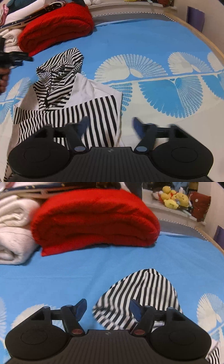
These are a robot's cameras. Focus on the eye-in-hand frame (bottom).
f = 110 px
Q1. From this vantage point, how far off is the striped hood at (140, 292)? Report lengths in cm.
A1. 28.2

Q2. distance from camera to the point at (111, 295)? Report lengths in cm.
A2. 26.6

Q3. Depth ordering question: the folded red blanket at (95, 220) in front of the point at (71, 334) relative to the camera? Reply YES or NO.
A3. NO

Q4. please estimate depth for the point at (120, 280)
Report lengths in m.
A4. 0.311

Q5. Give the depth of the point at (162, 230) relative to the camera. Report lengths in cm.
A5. 63.2

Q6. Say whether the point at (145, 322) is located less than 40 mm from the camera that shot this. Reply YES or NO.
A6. NO

